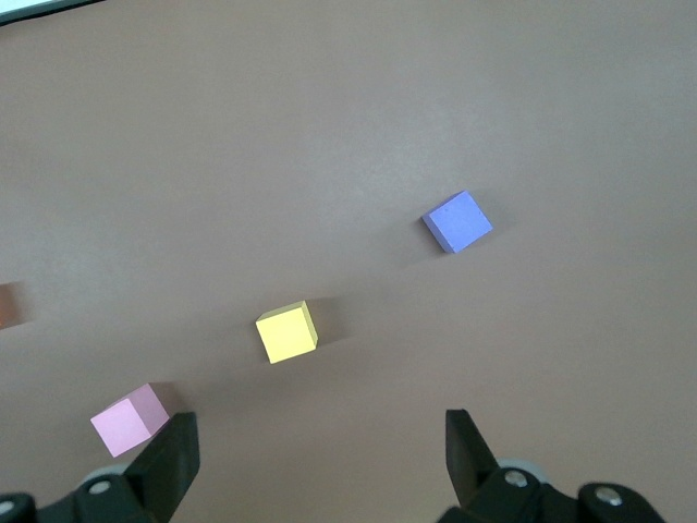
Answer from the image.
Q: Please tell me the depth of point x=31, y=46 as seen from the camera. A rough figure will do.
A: 0.57 meters
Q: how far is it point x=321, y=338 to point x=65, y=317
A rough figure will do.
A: 0.37 meters
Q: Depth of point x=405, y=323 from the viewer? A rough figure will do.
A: 0.61 meters
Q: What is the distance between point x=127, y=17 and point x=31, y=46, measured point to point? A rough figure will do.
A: 0.14 meters
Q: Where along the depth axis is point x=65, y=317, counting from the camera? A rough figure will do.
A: 0.61 meters
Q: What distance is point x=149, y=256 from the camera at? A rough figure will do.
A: 0.60 meters
